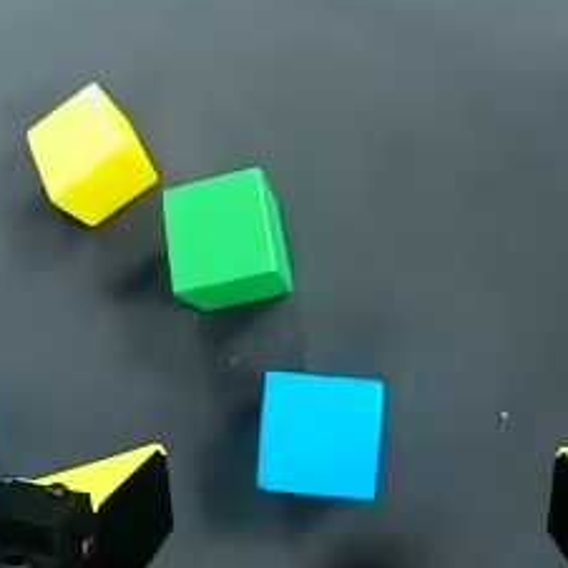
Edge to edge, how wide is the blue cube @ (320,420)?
3 centimeters
